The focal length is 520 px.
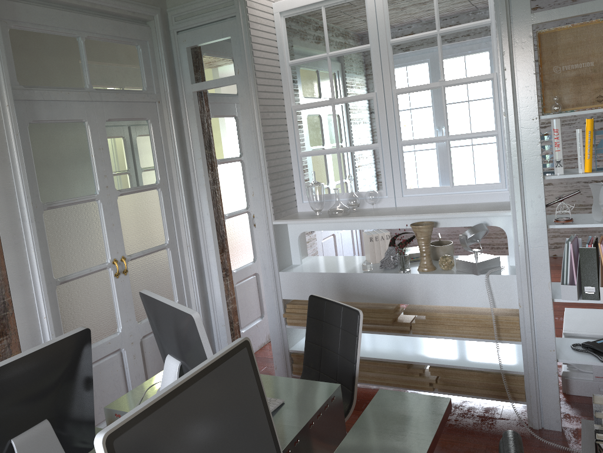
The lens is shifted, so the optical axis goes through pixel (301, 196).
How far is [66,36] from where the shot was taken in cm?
296

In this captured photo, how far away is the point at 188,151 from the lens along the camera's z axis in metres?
3.69

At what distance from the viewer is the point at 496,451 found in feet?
8.84

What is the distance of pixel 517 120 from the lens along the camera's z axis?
267 centimetres

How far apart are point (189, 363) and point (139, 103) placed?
216cm

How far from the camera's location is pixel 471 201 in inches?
125

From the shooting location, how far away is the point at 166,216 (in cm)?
356

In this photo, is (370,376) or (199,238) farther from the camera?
(199,238)

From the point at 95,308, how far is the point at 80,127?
41.3 inches

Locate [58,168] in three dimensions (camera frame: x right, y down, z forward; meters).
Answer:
(-1.33, -0.16, 2.86)

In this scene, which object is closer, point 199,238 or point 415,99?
point 415,99

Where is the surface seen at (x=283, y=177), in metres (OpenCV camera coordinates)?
(-0.12, -0.14, 3.61)

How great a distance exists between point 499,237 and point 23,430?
5.95 meters

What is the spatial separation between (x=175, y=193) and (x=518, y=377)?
2.43 meters

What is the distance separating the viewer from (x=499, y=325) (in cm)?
287

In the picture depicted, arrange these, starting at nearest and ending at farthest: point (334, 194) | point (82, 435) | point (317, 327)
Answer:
point (82, 435), point (317, 327), point (334, 194)

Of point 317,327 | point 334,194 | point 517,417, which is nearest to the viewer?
point 317,327

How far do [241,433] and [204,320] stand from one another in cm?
256

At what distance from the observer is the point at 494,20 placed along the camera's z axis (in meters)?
2.96

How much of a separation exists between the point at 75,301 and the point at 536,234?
2.52 metres

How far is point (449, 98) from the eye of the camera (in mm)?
3163

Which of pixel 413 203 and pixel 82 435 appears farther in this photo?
pixel 413 203

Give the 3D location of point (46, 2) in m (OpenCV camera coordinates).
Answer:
(-1.40, -1.07, 2.86)
